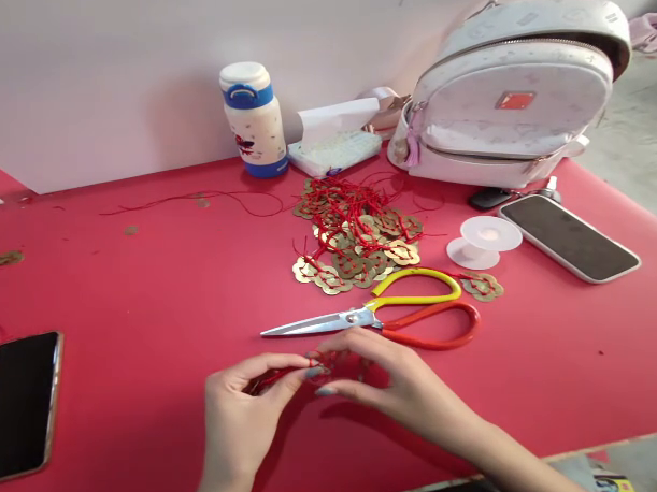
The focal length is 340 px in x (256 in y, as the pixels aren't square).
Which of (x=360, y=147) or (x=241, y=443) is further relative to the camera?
(x=360, y=147)

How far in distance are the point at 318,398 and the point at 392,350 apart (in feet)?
0.397

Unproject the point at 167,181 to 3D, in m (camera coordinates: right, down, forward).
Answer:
(-0.280, -0.149, 0.545)

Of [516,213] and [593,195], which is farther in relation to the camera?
[516,213]

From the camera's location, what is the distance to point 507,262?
46.4cm

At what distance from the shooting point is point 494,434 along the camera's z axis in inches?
12.24

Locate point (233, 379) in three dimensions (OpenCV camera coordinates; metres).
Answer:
(-0.079, 0.142, 0.289)

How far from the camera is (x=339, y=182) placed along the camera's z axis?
527 millimetres

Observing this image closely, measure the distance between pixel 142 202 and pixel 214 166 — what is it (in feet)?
0.481

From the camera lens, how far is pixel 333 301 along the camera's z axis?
0.424 m

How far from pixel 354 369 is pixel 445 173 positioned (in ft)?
1.132

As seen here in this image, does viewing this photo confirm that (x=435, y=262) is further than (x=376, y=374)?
Yes

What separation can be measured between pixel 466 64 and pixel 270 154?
27.5 centimetres

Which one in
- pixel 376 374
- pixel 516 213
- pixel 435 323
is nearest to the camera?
pixel 376 374

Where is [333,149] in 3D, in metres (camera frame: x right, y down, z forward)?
(0.008, -0.199, 0.511)

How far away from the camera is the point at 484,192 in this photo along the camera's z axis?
525 millimetres

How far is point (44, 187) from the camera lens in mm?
516

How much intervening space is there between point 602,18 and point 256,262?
501mm

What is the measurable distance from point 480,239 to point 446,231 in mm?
71

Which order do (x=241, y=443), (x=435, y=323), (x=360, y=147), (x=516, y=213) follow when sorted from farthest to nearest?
(x=516, y=213) → (x=360, y=147) → (x=435, y=323) → (x=241, y=443)

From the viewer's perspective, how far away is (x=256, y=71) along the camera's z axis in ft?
1.195

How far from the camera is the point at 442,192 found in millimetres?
523

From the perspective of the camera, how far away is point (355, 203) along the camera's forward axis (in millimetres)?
474
